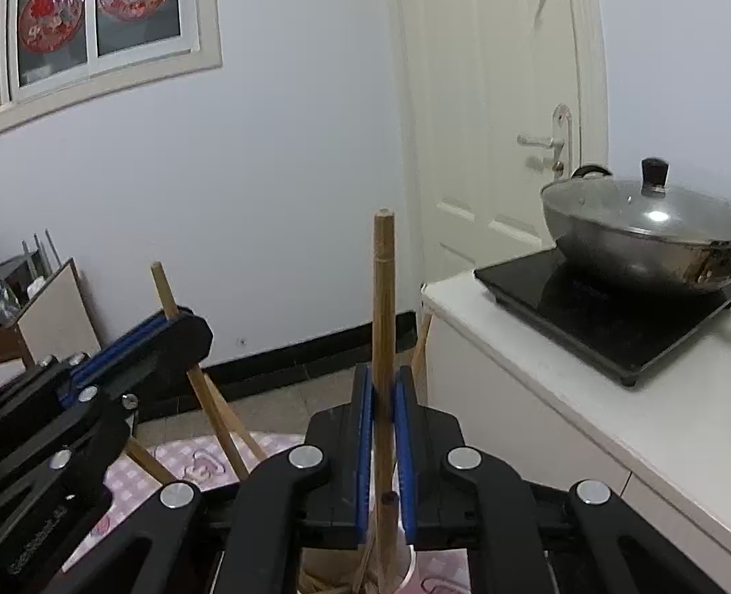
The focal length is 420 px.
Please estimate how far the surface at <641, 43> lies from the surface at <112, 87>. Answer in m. About 1.598 m.
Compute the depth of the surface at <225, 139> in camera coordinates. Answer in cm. About 138.4 cm.
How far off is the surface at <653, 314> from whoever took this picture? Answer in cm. About 38.8 cm.
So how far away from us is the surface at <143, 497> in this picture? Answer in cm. About 37.4 cm.
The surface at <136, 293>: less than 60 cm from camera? No.
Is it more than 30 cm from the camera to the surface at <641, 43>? Yes.
